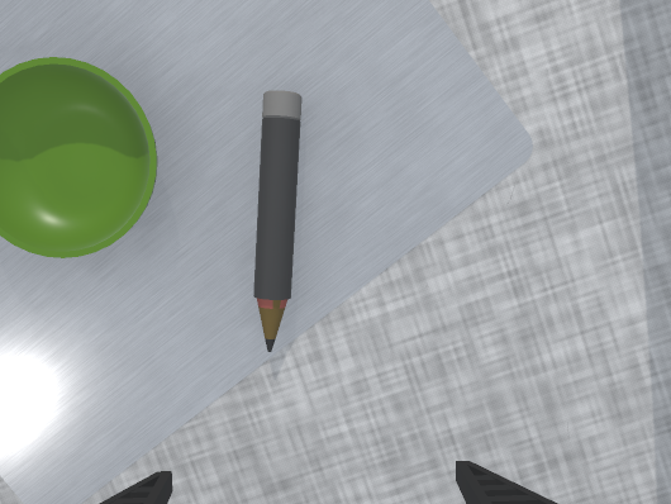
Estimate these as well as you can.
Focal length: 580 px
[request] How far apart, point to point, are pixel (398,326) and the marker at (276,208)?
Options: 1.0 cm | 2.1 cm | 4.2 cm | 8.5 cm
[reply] 8.5 cm
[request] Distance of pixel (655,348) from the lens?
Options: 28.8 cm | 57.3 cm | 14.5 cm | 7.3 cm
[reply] 28.8 cm
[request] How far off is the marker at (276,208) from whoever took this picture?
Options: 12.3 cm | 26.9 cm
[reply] 26.9 cm
